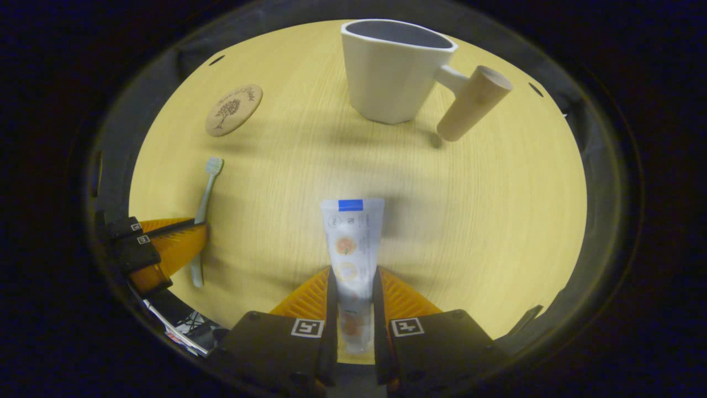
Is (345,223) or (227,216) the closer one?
(345,223)

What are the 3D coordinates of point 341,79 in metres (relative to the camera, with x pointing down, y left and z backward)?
(-0.161, 0.015, -0.155)

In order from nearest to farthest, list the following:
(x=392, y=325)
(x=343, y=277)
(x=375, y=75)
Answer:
(x=392, y=325) → (x=375, y=75) → (x=343, y=277)

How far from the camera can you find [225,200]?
14.9 cm

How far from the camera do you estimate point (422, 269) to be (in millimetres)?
139

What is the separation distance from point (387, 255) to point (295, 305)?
0.282 feet

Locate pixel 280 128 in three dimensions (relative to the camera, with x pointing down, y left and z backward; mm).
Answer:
(-86, 75, -152)

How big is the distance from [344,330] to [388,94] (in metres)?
0.219

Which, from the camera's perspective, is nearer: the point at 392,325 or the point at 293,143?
the point at 392,325

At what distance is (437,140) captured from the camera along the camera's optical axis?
146 mm

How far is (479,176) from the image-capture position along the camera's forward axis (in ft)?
0.464

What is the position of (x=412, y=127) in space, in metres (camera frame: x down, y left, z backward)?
(-0.082, -0.055, -0.147)

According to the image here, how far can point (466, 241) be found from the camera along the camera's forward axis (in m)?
0.139

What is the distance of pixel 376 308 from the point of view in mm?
88

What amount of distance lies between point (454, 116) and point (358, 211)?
0.100m

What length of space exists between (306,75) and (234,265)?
10.30 inches

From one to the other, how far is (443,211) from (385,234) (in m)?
0.056

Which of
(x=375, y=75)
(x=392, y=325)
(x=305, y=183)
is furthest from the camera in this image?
(x=305, y=183)

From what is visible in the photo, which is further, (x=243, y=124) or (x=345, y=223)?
(x=243, y=124)

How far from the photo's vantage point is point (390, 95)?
0.105 metres

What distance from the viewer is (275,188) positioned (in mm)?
148

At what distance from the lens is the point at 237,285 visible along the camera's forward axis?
14.3cm

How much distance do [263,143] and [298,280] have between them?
0.505 ft
